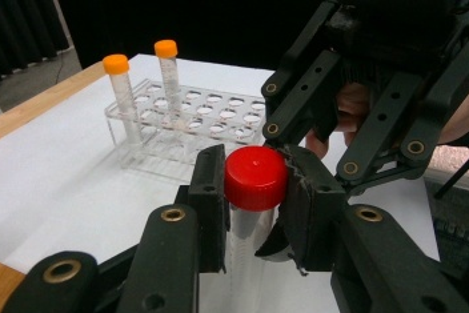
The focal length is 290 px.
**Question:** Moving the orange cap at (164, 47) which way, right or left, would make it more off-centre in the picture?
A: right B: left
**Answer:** B

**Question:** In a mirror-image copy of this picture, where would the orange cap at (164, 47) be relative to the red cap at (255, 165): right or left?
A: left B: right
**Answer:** B

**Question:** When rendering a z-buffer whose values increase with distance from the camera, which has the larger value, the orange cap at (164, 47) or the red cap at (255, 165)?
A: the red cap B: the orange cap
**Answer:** B

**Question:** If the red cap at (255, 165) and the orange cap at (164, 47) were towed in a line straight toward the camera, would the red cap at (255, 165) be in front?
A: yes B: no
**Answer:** A

